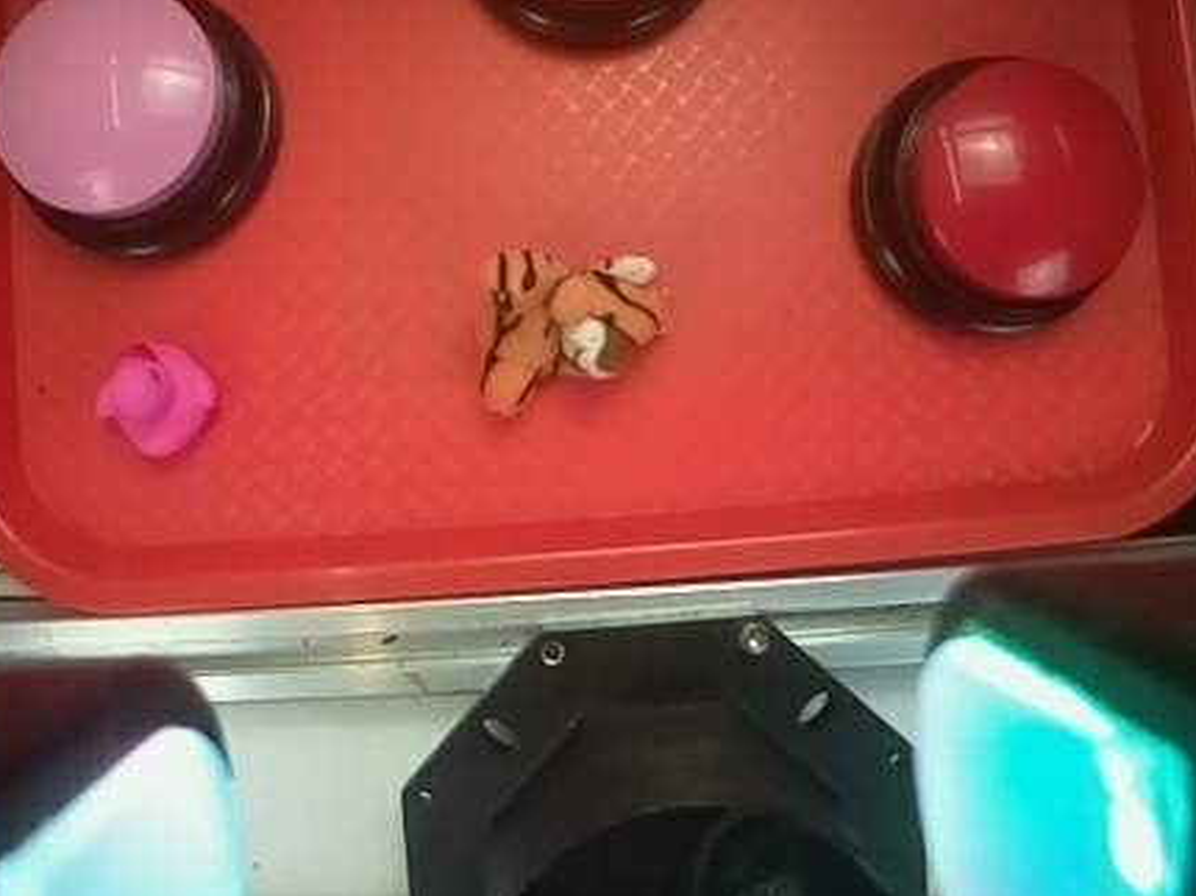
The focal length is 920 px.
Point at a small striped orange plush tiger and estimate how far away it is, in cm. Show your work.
Pixel: (554, 318)
Edges: (479, 333), (660, 333)
Span in the image = 660 - 479 = 181 px
Actual span ≈ 5.1 cm
Distance = focal length × actual span / span in the image = 920 × 5.1 / 181 = 25.9 cm
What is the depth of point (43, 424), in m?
0.280
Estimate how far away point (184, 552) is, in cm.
27.8
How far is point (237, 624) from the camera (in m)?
0.273
